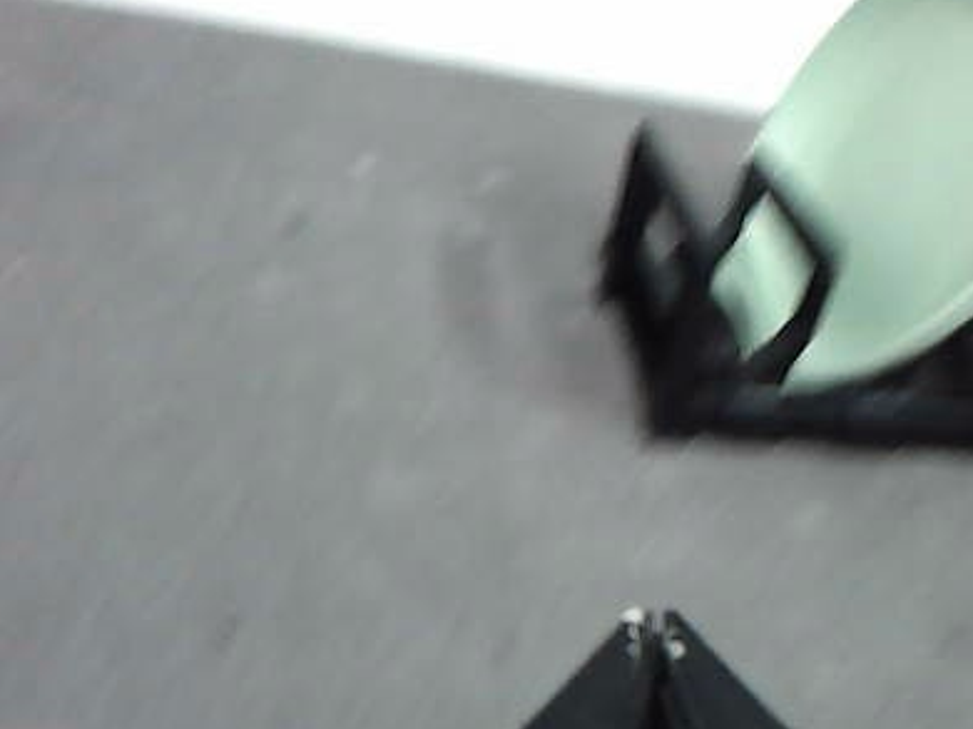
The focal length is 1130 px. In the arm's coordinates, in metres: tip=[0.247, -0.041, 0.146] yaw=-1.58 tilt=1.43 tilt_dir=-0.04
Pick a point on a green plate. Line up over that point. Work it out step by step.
Green plate: at (936, 135)
Spot straight below the gripper: below the picture
Error right in the picture: about 0.119 m
Error up in the picture: about 0.355 m
Picture right, in the arm's axes = (cos(yaw), sin(yaw)) = (cos(-1.58), sin(-1.58)) = (-0.009, -1.000)
Picture up, in the arm's axes = (-sin(yaw), cos(yaw)) = (1.000, -0.009)
Move = error right * picture right + error up * picture up = 0.119 * (-0.009, -1.000) + 0.355 * (1.000, -0.009) = (0.354, -0.122) m
Goal = tip + move = (0.247, -0.041) + (0.354, -0.122) = (0.601, -0.163) m
Length of the move = sqrt(0.354^2 + (-0.122)^2) = 0.374 m
Lined up to begin with (within 0.02 m)? 0.374 >= 0.02, so no
